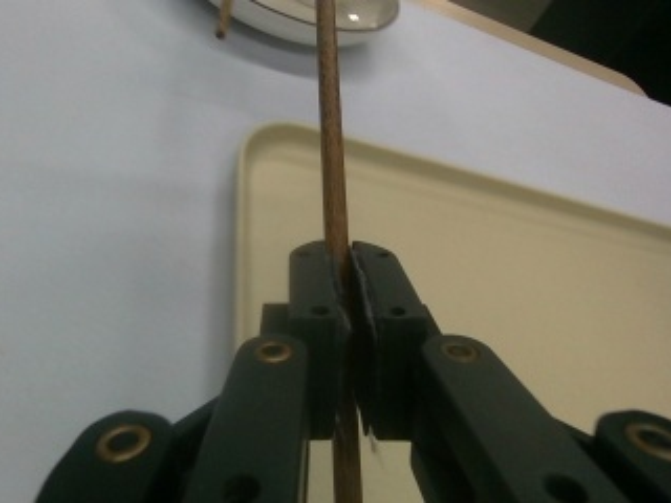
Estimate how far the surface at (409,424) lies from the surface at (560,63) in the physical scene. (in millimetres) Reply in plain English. A straight line from the surface at (560,63) to the surface at (409,424) would be 529 mm long.
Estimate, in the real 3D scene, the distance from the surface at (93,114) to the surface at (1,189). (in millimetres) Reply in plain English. The distance of the surface at (93,114) from the surface at (1,189) is about 56 mm.
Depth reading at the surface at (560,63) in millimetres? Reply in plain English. The distance between the lens and the surface at (560,63) is 500 mm.
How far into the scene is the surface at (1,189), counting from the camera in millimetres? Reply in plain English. The surface at (1,189) sits 159 mm from the camera.
